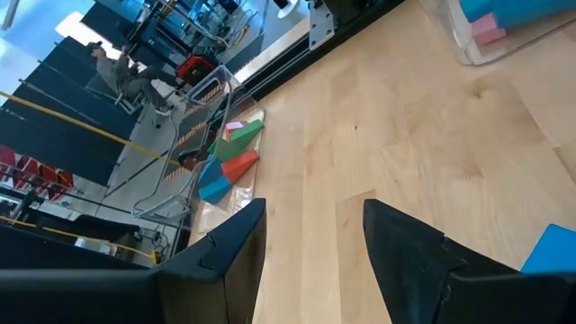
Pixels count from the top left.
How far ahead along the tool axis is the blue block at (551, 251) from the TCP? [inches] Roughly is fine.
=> Still 2 in.
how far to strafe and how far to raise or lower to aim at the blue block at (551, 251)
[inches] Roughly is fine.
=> 6 in right and 2 in down, roughly.
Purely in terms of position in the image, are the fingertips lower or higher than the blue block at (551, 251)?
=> In the image, the fingertips appear higher than the blue block at (551, 251).
